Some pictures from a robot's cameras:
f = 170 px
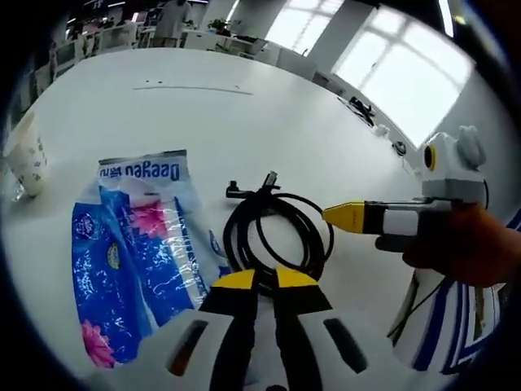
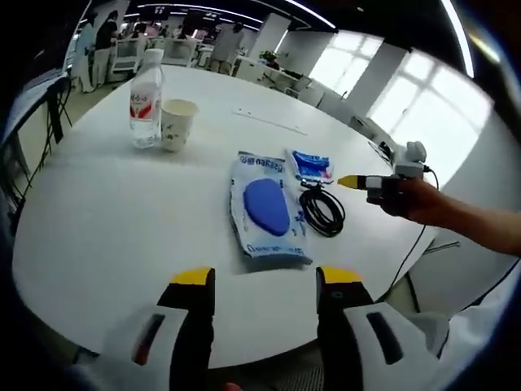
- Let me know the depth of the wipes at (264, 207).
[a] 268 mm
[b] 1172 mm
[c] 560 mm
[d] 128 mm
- a
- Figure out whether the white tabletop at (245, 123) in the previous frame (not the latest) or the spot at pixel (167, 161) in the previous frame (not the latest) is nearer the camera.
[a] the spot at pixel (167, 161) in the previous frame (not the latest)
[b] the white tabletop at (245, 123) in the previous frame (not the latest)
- a
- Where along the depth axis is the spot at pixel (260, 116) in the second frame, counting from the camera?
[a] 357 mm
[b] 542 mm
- b
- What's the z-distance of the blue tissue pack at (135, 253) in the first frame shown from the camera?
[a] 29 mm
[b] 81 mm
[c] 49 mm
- b
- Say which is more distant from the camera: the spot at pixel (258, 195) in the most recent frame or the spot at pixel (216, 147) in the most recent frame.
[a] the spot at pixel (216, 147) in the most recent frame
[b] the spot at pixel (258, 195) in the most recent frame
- a
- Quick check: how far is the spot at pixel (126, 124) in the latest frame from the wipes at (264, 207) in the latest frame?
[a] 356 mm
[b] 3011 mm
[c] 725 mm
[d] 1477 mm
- a
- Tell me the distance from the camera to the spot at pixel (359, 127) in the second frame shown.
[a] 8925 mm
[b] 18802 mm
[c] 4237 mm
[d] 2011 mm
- d
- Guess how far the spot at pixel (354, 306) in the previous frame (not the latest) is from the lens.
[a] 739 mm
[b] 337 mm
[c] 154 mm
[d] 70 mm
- c
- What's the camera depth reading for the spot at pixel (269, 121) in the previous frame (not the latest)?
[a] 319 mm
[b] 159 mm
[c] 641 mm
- a
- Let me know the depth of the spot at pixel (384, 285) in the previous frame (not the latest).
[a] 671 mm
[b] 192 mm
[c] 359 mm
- b
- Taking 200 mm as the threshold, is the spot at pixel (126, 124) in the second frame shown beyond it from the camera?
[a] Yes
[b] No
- a
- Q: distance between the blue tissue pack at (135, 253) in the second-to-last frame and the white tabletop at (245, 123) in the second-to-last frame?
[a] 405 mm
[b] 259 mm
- b
